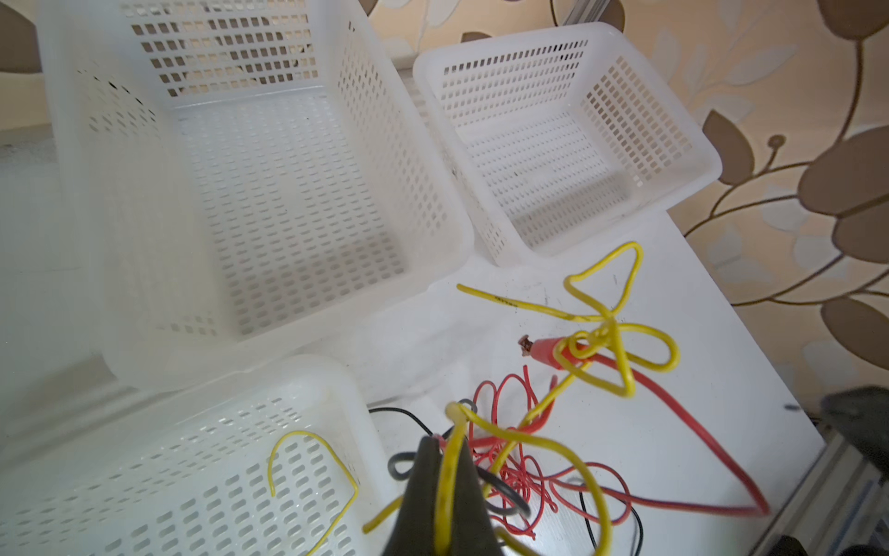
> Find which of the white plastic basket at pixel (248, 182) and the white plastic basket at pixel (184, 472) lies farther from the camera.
the white plastic basket at pixel (248, 182)
